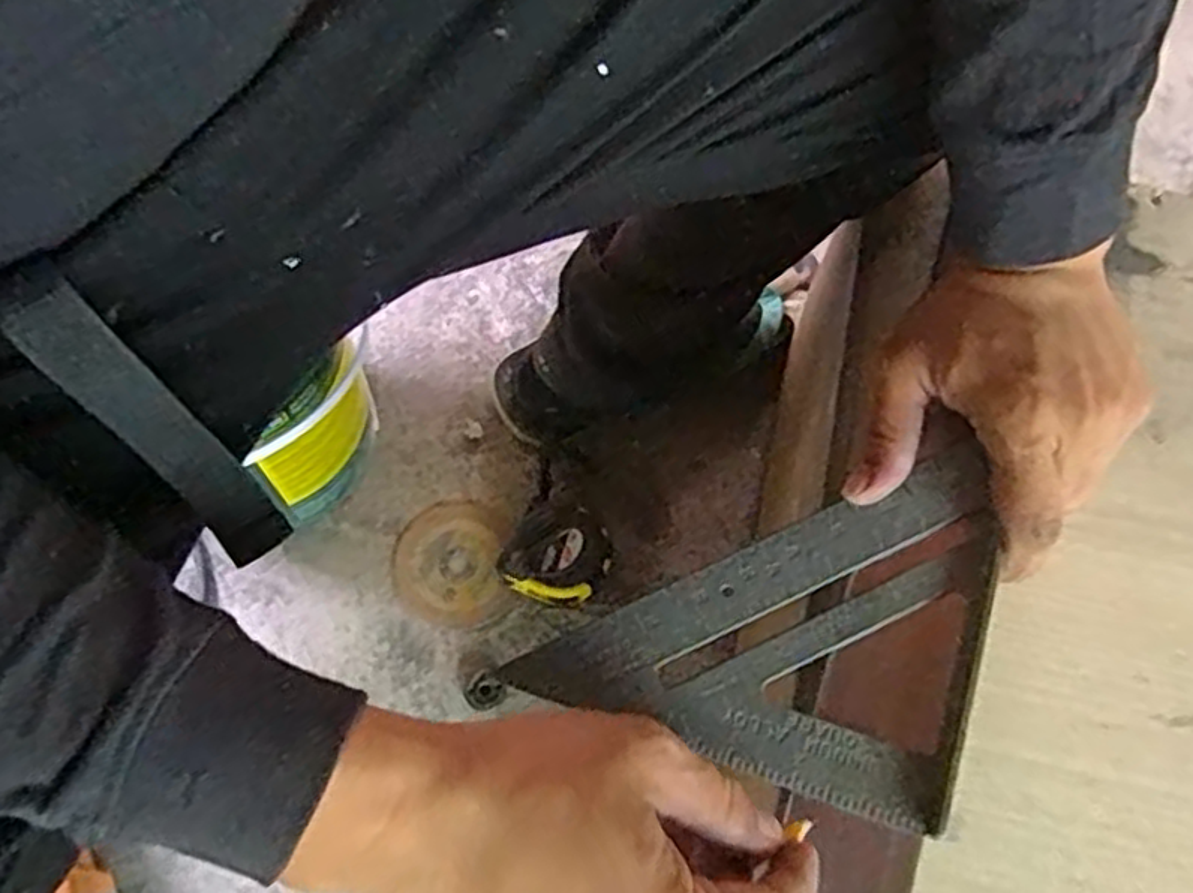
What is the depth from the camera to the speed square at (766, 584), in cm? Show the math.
Edge pixels: (497, 670), (978, 670)
True size across the line of sight ≈ 19.9 cm
Apparent size = 978 − 497 = 481 px
Focal length ≈ 940 px
Depth = focal length × true size / apparent size = 940 × 19.9 / 481 = 38.9 cm
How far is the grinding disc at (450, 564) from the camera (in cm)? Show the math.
Edge pixels: (450, 499), (450, 628)
True size across the line of sight ≈ 9.6 cm
Apparent size = 628 − 499 = 129 px
Depth = focal length × true size / apparent size = 940 × 9.6 / 129 = 70.0 cm
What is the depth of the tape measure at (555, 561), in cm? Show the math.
Edge pixels: (498, 559), (612, 559)
True size across the line of sight ≈ 8.2 cm
Apparent size = 612 − 498 = 114 px
Depth = focal length × true size / apparent size = 940 × 8.2 / 114 = 67.6 cm
